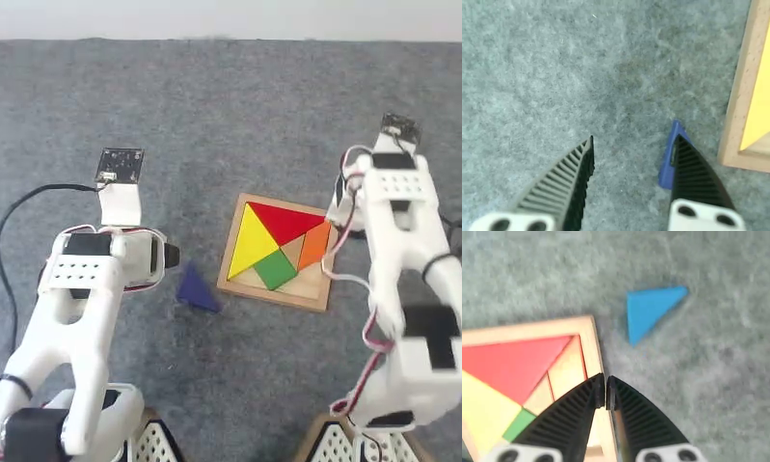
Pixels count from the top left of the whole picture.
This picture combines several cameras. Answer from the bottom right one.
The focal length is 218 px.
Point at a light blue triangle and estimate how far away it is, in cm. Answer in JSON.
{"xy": [649, 311], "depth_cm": 13.9}
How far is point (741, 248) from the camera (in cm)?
12.6
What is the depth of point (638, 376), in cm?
16.2
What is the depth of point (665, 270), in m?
0.135
